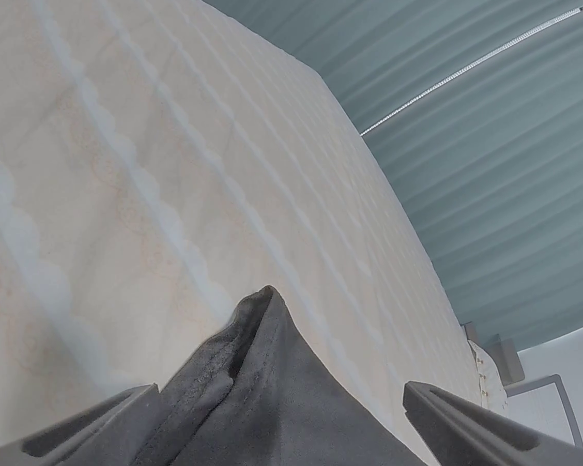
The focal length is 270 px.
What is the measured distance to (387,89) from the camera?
1.186 m

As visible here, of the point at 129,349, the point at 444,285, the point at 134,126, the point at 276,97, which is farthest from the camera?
the point at 444,285

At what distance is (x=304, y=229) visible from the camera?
277mm

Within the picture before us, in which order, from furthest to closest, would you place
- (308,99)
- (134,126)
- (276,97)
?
(308,99), (276,97), (134,126)

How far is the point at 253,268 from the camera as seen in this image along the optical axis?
0.189 metres

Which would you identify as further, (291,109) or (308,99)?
(308,99)

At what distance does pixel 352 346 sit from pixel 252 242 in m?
0.145

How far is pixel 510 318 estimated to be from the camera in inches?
53.15

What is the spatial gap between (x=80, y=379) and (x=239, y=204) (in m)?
0.160

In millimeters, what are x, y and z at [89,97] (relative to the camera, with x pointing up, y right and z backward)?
(92, -130, -139)

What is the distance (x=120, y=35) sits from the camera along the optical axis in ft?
0.619

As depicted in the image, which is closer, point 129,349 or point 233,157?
point 129,349

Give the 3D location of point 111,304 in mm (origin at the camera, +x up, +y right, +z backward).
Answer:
(-31, -81, -103)

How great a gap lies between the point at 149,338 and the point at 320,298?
0.532 feet

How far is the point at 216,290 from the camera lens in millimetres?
155

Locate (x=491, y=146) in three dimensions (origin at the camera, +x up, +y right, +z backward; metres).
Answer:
(0.429, 0.957, -1.096)

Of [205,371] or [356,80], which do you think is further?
[356,80]

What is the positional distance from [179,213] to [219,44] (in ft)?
1.132

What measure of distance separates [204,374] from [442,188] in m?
1.422

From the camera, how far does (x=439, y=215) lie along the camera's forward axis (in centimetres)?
130.1

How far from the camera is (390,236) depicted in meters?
0.601

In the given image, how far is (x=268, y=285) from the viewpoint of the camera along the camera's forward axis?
19.4 centimetres

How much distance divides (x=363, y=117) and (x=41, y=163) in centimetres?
138.3
